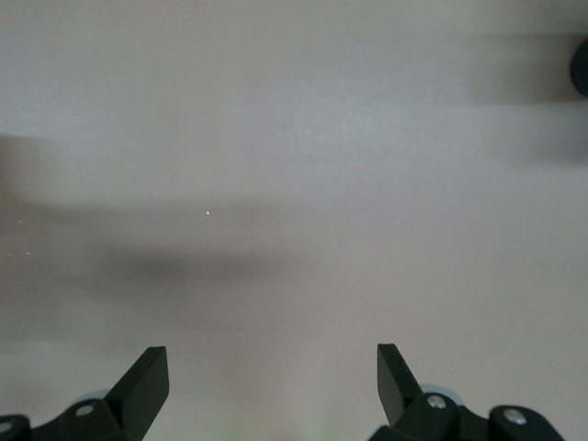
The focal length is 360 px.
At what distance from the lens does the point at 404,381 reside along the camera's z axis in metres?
0.119

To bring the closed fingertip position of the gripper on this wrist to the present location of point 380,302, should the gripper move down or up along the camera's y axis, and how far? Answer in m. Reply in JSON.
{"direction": "down", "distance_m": 0.077}

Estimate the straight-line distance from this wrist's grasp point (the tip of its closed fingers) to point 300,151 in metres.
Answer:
0.431

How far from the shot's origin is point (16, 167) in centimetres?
56.6

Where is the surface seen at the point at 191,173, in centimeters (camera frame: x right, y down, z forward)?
(-16.7, -7.8, 56.6)

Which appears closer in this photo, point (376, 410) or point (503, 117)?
point (503, 117)

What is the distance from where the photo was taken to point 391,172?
564mm

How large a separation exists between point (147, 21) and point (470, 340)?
0.734m

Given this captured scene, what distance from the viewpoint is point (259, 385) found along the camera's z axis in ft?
2.071

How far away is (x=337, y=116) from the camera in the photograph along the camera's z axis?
0.549 m

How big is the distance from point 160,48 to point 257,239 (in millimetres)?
328

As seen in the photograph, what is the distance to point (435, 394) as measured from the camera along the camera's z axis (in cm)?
11.0

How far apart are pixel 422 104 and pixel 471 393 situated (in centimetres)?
51.1

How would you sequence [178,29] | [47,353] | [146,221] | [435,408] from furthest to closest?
1. [47,353]
2. [146,221]
3. [178,29]
4. [435,408]

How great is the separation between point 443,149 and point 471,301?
263 millimetres

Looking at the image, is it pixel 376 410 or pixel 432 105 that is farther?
pixel 376 410

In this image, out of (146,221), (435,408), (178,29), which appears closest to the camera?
(435,408)

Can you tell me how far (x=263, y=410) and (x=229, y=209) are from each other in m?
0.371

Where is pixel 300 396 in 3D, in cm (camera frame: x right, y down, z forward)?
(0.8, 31.3, 63.5)

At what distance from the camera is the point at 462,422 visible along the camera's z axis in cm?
10.1

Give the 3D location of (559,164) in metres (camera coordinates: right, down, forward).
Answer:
(0.419, -0.091, 0.559)

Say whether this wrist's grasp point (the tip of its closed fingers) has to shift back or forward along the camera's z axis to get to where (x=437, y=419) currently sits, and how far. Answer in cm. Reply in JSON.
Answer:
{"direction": "back", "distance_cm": 6.6}

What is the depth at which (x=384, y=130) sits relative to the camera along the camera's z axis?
55.2cm

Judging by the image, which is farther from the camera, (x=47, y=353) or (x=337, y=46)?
(x=47, y=353)

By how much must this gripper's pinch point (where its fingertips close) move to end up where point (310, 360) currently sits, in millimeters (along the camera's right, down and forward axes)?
(35, 184, 458)

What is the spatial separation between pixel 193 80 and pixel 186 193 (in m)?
0.175

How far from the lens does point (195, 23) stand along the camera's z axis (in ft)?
1.728
